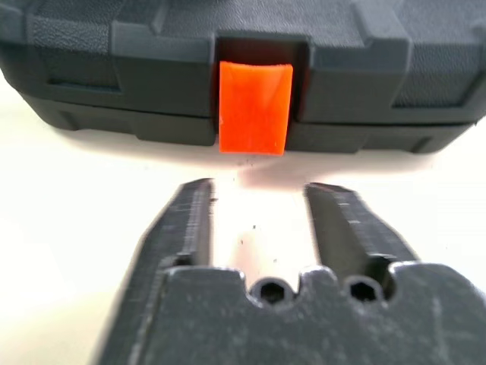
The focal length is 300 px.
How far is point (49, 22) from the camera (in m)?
0.116
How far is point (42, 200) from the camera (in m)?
0.138
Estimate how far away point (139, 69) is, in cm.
11.7
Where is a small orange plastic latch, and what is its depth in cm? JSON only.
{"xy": [254, 91], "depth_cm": 11.4}
